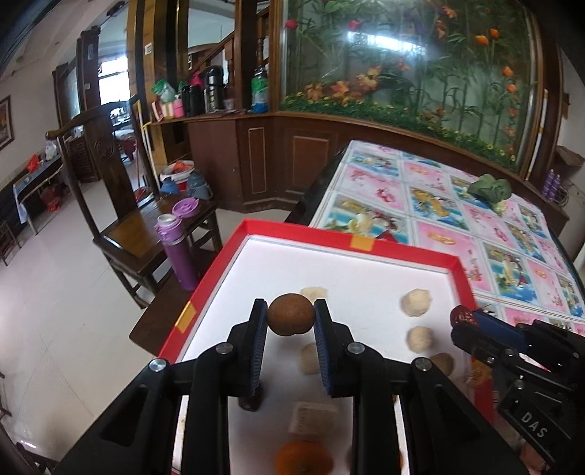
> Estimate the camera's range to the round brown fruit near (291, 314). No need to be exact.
About 10 cm from the camera.
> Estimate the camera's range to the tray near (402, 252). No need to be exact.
About 23 cm from the camera.
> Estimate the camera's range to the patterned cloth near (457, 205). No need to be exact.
About 40 cm from the camera.
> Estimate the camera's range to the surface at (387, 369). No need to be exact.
About 6 cm from the camera.
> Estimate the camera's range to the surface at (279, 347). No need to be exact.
About 17 cm from the camera.
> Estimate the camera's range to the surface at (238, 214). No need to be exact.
About 163 cm from the camera.
